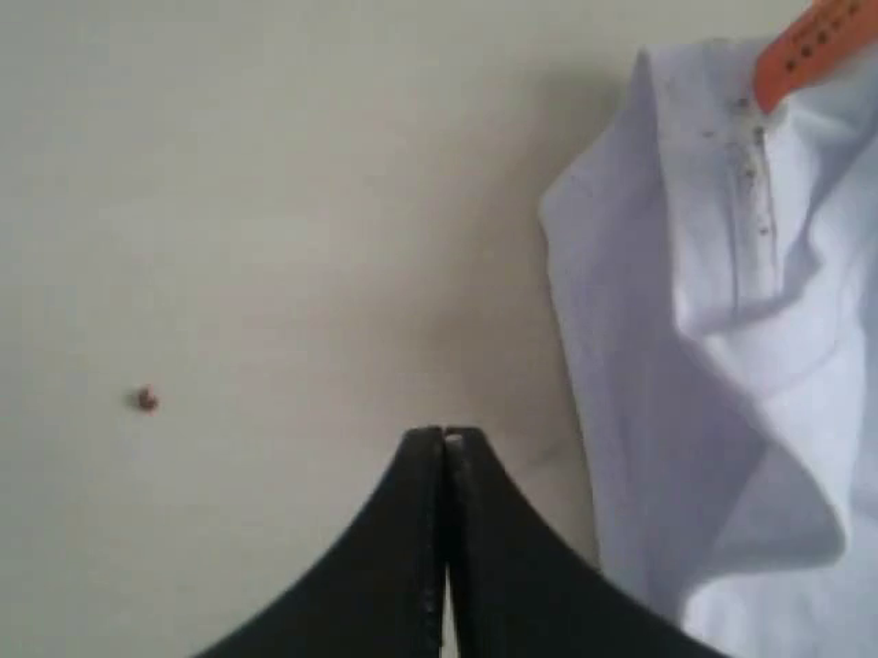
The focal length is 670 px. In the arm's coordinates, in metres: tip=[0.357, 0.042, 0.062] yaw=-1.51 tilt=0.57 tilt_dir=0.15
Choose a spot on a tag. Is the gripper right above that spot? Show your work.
Tag: at (810, 41)
Spot straight below the gripper: (457, 462)
Offset right in the picture ≈ 0.114 m
Offset up in the picture ≈ 0.134 m
Picture right, in the arm's axes = (cos(yaw), sin(yaw)) = (cos(-1.51), sin(-1.51)) = (0.061, -0.998)
Picture up, in the arm's axes = (-sin(yaw), cos(yaw)) = (0.998, 0.061)
Move = offset right * picture right + offset up * picture up = 0.114 * (0.061, -0.998) + 0.134 * (0.998, 0.061) = (0.141, -0.106) m
New position = tip + move = (0.357, 0.042) + (0.141, -0.106) = (0.498, -0.064) m
Distance to move = sqrt(0.141^2 + (-0.106)^2) = 0.176 m
Lined up (within 0.02 m)? 0.176 >= 0.02, so no
